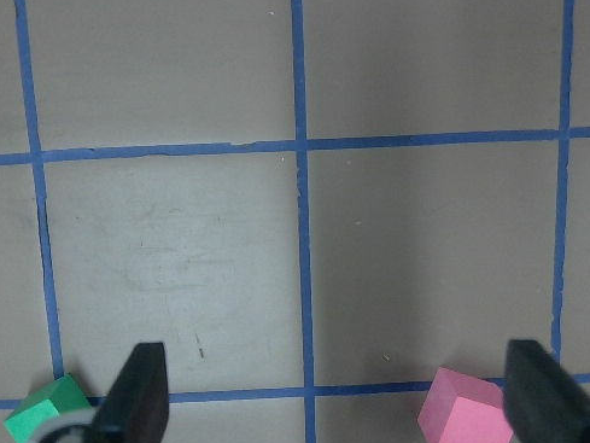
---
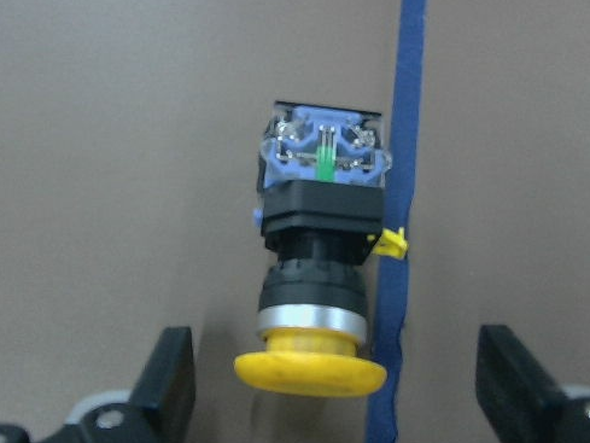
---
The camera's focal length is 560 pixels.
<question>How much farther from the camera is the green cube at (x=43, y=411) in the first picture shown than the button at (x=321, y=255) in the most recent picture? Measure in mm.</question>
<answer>342 mm</answer>
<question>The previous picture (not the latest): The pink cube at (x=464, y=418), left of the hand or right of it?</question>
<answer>right</answer>
